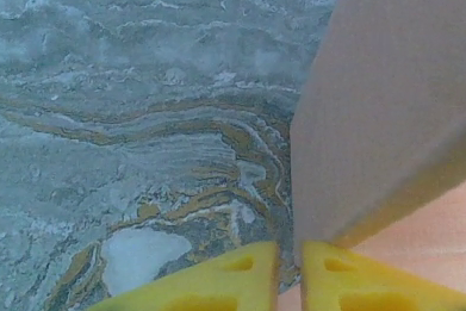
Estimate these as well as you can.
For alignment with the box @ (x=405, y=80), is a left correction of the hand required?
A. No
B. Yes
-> A. No
